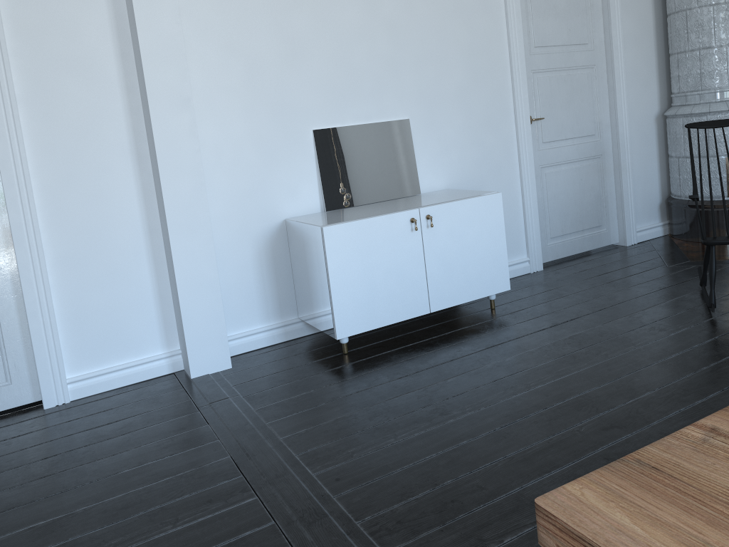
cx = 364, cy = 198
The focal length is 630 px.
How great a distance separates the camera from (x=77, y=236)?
10.6 ft

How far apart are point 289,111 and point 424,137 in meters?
0.97

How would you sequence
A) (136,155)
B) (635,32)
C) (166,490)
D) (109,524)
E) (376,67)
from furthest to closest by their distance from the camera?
(635,32), (376,67), (136,155), (166,490), (109,524)

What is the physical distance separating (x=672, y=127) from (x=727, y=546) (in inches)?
195

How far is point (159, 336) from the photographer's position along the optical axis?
3451 mm

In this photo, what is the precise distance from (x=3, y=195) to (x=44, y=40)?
0.80 metres

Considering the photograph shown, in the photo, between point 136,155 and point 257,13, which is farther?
point 257,13

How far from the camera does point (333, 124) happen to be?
3.88 metres

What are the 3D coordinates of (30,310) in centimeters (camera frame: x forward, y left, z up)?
(312, 167, -56)

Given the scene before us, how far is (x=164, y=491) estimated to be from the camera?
89.9 inches

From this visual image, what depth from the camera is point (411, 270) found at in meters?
3.54

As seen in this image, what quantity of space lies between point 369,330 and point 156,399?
1.28m

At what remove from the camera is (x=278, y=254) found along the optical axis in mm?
3755

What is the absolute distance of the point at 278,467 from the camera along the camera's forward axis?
7.69 feet

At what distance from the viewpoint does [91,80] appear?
3.23m

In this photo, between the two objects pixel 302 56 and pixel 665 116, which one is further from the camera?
pixel 665 116

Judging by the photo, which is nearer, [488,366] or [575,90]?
[488,366]

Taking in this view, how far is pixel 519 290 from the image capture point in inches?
168

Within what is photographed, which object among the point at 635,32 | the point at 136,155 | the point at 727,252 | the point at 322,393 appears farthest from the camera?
the point at 635,32

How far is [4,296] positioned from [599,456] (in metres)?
2.82

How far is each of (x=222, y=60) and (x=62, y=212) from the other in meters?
1.18

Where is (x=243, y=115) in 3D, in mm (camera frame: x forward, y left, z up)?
(3615, 696, 482)

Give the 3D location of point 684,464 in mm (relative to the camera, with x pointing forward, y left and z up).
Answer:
(868, -443, -367)
